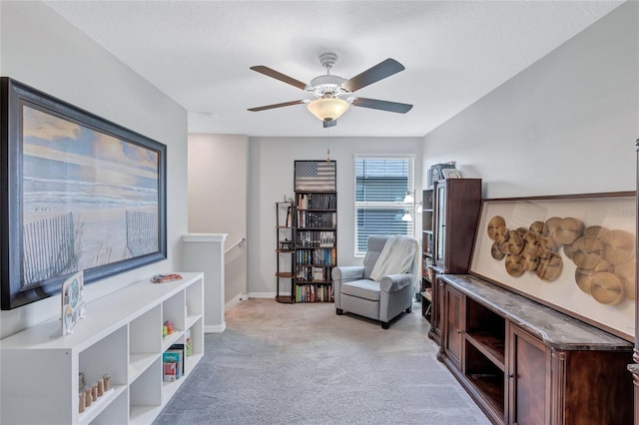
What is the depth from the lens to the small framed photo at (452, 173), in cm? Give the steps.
Edge pixels: (442, 173), (460, 173)
Real size parallel to the image plane ≈ 20.9 cm
Apparent size = 460 - 442 = 18 px
Focal length ≈ 300 px
Depth = focal length · real size / apparent size = 300 · 20.9 / 18 = 348.3 cm
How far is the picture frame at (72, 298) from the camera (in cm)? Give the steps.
Edge pixels: (70, 276), (70, 333)
Real size parallel to the image plane ≈ 28.8 cm
Apparent size = 333 - 276 = 57 px
Depth = focal length · real size / apparent size = 300 · 28.8 / 57 = 151.6 cm
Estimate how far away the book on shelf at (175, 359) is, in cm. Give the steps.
Edge pixels: (173, 344), (173, 381)
Real size parallel to the image plane ≈ 29.8 cm
Apparent size = 381 - 344 = 37 px
Depth = focal length · real size / apparent size = 300 · 29.8 / 37 = 241.6 cm
